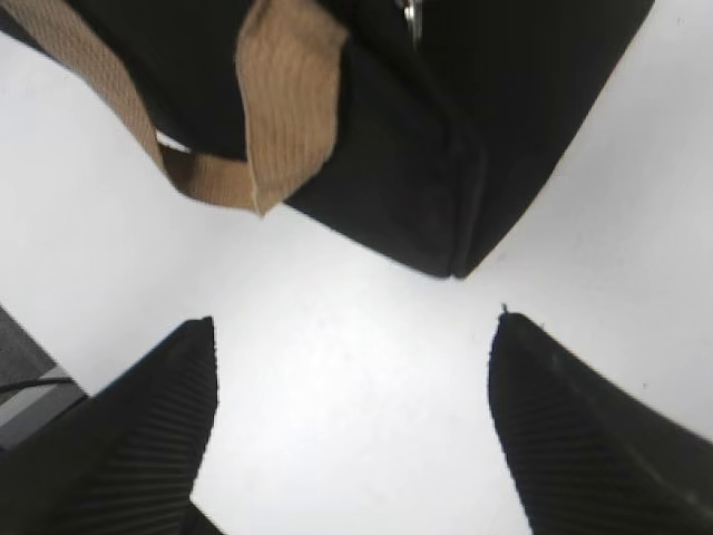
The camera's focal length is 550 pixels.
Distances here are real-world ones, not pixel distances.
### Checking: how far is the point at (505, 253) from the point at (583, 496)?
~21.2 centimeters.

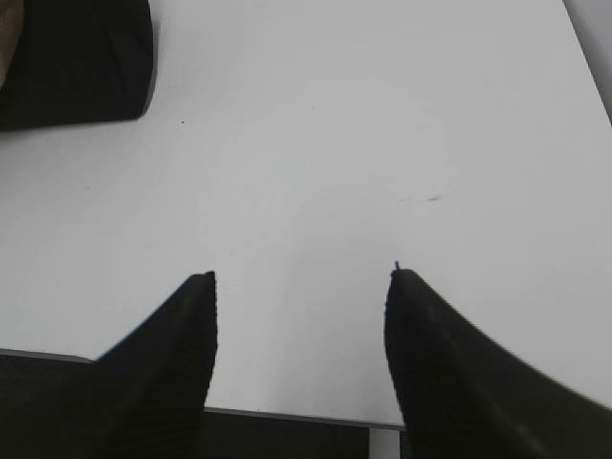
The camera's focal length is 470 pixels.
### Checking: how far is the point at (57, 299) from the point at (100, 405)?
~30.2 centimeters.

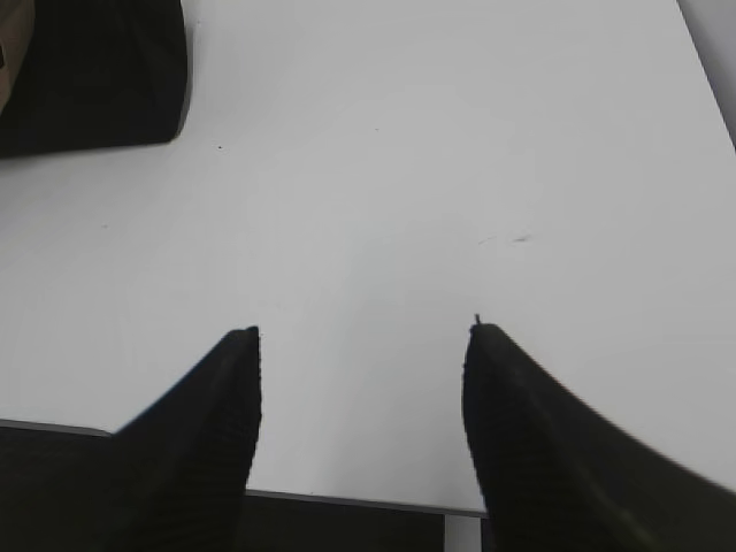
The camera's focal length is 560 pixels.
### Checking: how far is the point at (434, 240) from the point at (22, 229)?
~27.6 centimeters.

